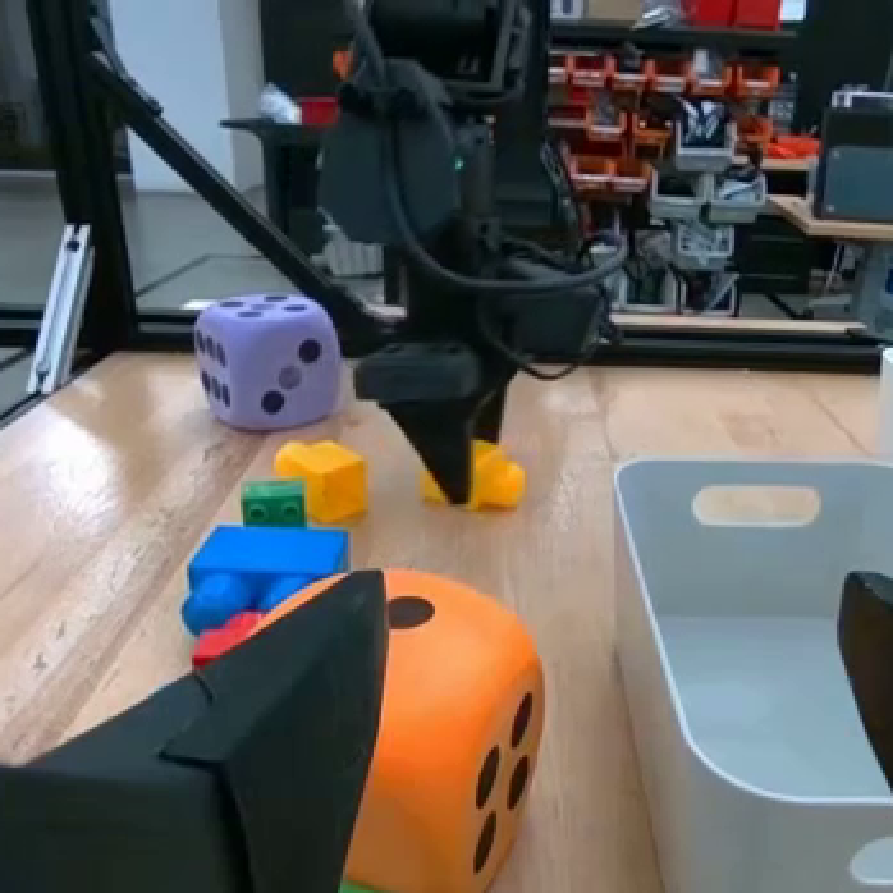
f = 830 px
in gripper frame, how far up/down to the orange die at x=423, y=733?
Down: 8.3 centimeters.
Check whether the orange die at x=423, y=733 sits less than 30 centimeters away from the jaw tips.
Yes.
